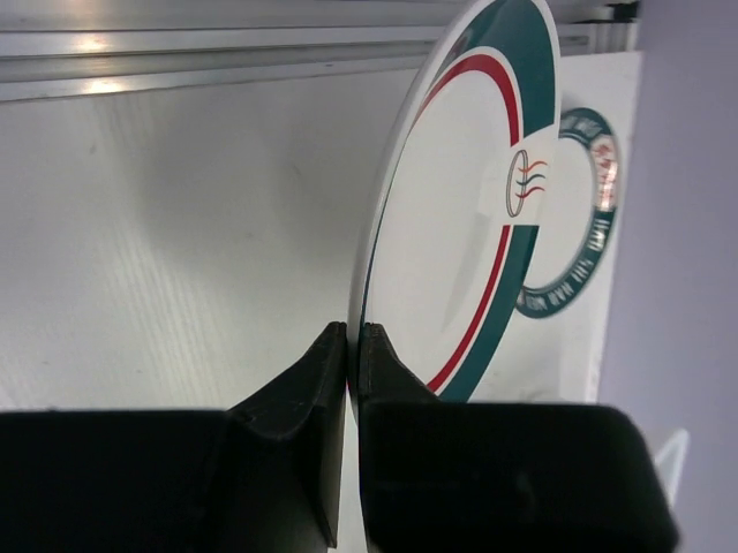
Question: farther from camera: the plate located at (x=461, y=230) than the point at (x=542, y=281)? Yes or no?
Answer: No

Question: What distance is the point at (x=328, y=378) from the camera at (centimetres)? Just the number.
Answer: 9.6

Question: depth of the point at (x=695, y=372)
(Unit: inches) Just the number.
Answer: 20.9

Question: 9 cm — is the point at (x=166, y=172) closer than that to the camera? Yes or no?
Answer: No

